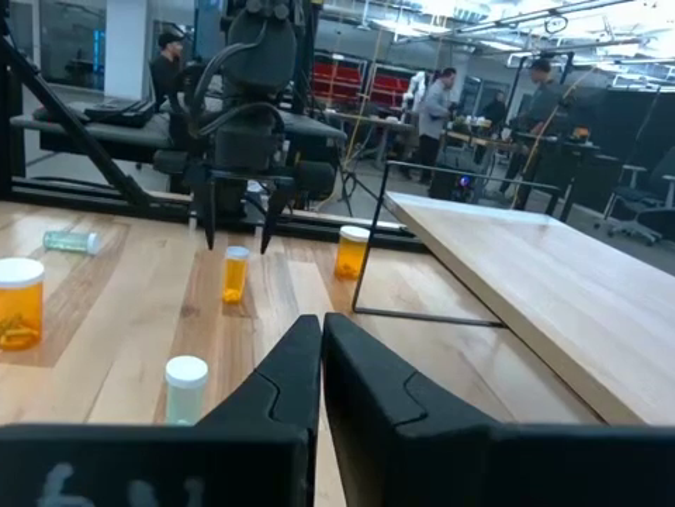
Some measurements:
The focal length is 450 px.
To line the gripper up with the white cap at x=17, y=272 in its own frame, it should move 22 centimeters left and 8 centimeters down.
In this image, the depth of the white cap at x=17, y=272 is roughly 36 centimeters.
